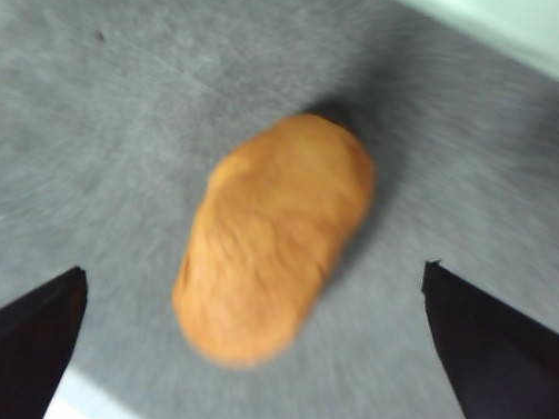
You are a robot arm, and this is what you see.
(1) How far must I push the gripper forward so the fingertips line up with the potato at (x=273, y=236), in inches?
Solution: About 1.3 inches.
